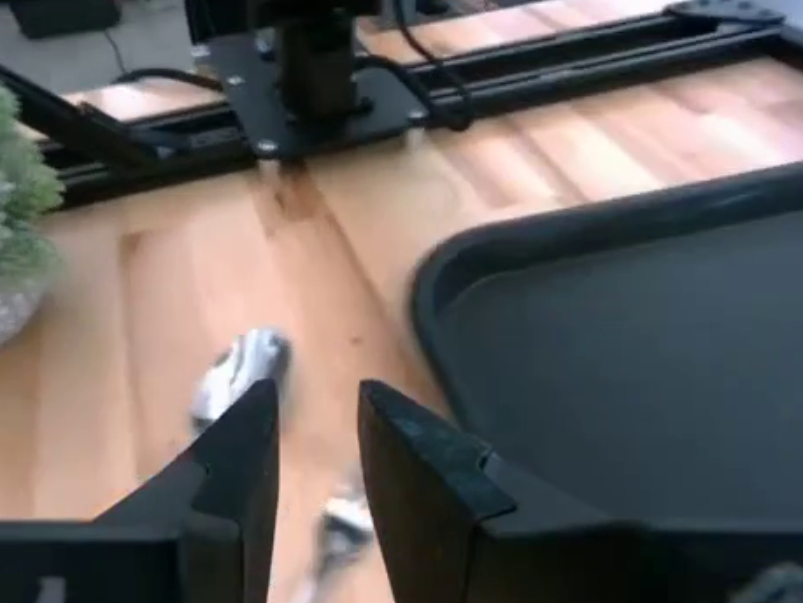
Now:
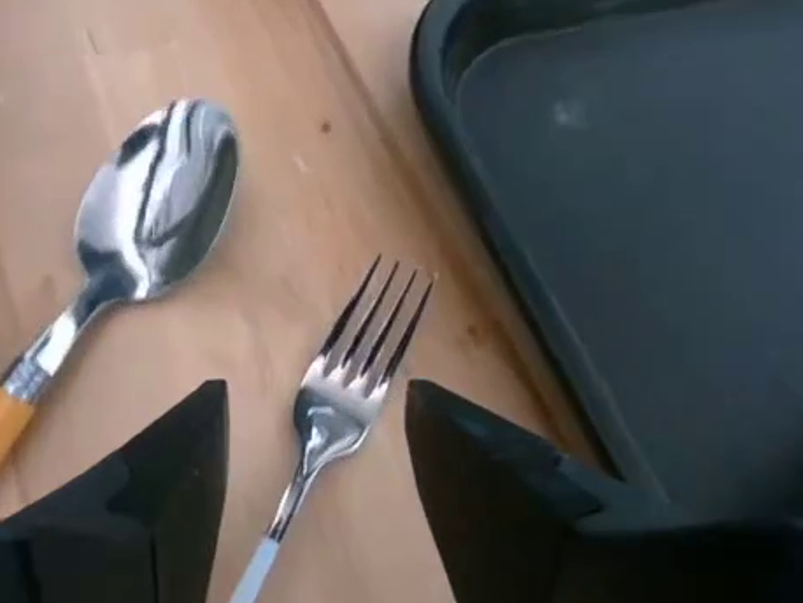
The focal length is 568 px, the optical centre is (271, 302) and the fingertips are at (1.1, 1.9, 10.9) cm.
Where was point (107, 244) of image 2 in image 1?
[206, 415]
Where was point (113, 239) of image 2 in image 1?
[209, 412]
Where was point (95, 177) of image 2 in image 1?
[203, 377]
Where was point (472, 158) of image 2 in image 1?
[442, 361]
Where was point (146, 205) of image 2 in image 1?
[233, 392]
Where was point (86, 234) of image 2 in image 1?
[195, 409]
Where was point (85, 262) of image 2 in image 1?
[194, 425]
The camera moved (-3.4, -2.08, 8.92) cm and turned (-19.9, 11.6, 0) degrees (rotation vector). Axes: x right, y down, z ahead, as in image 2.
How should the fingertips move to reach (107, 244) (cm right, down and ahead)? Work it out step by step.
Match in image 1: (206, 415)
Lens distortion: small, but the point shifts too little to triangulate reliably
Depth ≈ 15.1 cm
Right of the camera = (x − centre x) × depth ÷ focal length = (107 − 271) × 15.1 ÷ 568 = -4.4 cm
Down from the camera = (y − centre y) × depth ÷ focal length = (244 − 302) × 15.1 ÷ 568 = -1.5 cm
From the fingertips = (right, down, depth) − fingertips = (-4.4, -1.5, 15.1) − (1.1, 1.9, 10.9) = (-5.5, -3.4, 4.2) cm
Would closing now pinch that exact spot? no
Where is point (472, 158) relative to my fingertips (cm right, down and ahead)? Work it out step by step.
Match in image 1: (442, 361)
Lens distortion: small
Corrected for the turn = (442, 361) rotated by (19.9, -11.6, 0) degrees = (324, 162)
Shift in x = 324 − 472 = -148 px
Pixels from centre = 324 − 271 = 53 px
Depth = (focal length × move right − pixels from centre × move ahead) ÷ shift = (568 × (-3.4) − 53 × 8.92) ÷ (-148) = (-1931.2 − 472.76) ÷ (-148) = -2403.96 ÷ (-148) = 16.2 cm
Right of the camera = (x − centre x) × depth ÷ focal length = (472 − 271) × 16.2 ÷ 568 = 5.7 cm
Down from the camera = (y − centre y) × depth ÷ focal length = (158 − 302) × 16.2 ÷ 568 = -4.1 cm
From the fingertips = (right, down, depth) − fingertips = (5.7, -4.1, 16.2) − (1.1, 1.9, 10.9) = (4.6, -6.0, 5.3) cm
Would closing now pinch that exact spot? no
